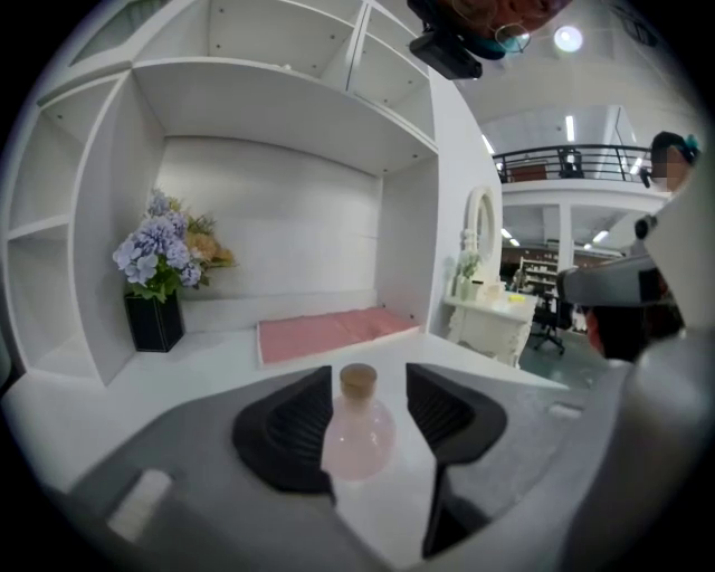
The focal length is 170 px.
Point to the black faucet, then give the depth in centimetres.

No black faucet in view, so I can't say.

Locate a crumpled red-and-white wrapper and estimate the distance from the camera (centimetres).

This image doesn't seem to have a crumpled red-and-white wrapper in it.

